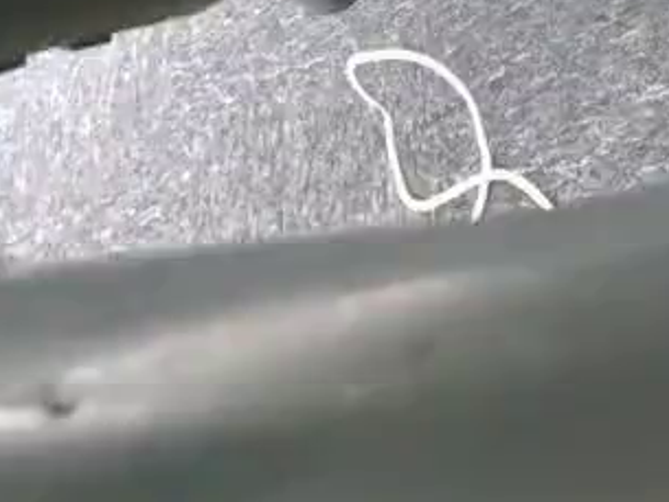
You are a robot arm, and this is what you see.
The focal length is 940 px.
The spot at pixel (347, 152) is at a depth of 930 mm.
From the viewpoint of this photo, the spot at pixel (411, 16) is 890 mm away.
Relative to the spot at pixel (336, 143), the spot at pixel (137, 55) is further back by 351 mm.
The estimated distance from the spot at pixel (336, 143) to the spot at pixel (141, 229) is 355 mm.
With the spot at pixel (308, 84) set to zero depth, the spot at pixel (141, 229) sits at 202 mm.
The spot at pixel (108, 235) is at a depth of 1259 mm.
Between the spot at pixel (308, 84) and the spot at pixel (108, 235), the distance is 400 mm.
